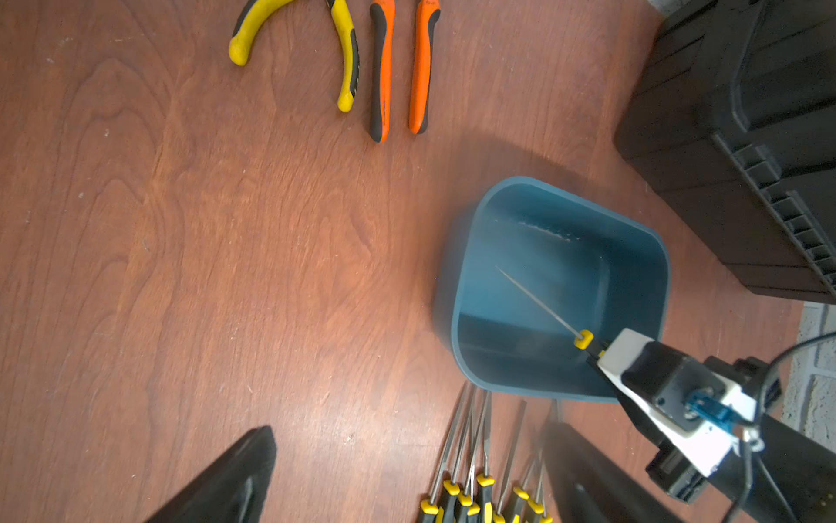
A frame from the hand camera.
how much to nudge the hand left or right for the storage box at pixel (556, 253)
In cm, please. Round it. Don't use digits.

sixteen centimetres to the right

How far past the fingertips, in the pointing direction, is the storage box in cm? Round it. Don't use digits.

twenty-four centimetres

